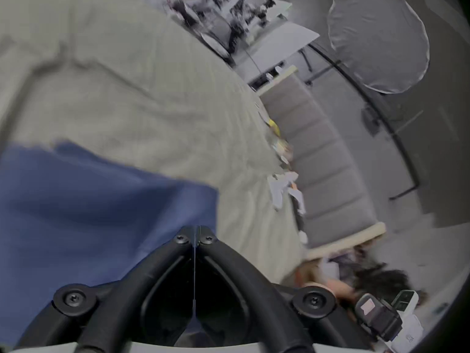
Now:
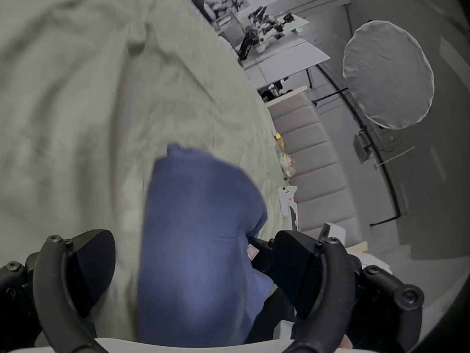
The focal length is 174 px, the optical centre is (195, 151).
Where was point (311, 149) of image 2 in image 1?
[308, 130]
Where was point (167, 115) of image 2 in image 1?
[71, 120]
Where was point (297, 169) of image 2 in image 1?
[295, 153]
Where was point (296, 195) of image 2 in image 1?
[299, 181]
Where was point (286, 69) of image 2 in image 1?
[277, 55]
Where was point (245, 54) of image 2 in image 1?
[232, 48]
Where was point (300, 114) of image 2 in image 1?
[292, 96]
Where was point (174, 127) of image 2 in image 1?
[77, 129]
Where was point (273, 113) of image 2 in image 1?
[265, 101]
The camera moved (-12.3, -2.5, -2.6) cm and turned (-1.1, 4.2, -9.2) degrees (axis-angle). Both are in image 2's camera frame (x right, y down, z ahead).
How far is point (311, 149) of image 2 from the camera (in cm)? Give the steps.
Match in image 1: (308, 130)
Lens distortion: too large to triangulate
Depth by eye: about 93.4 cm
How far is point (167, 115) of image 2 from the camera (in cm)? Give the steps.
Match in image 1: (71, 120)
Lens distortion: too large to triangulate
Depth by eye: about 18.7 cm
